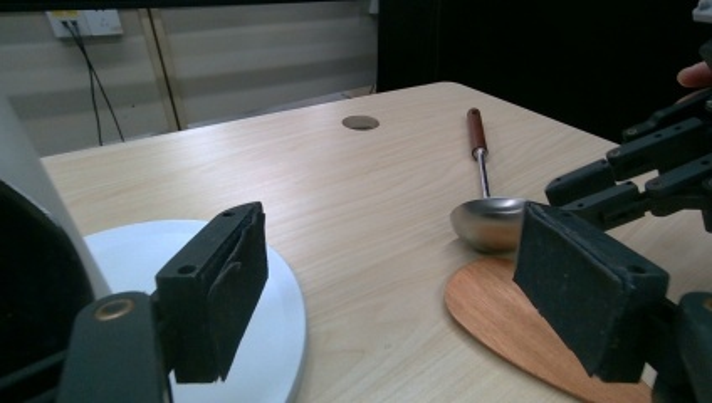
The actual distance between the wall socket plate at (84, 22) and the spot at (246, 178) is close to 43.4 in.
Of the spot at (148, 103) and the wall socket plate at (84, 22), the one sitting further away is the spot at (148, 103).
In camera coordinates, the spot at (400, 66) has a depth of 55.8 in.
Measured from the camera, the spot at (246, 178) is 14.2 in away.
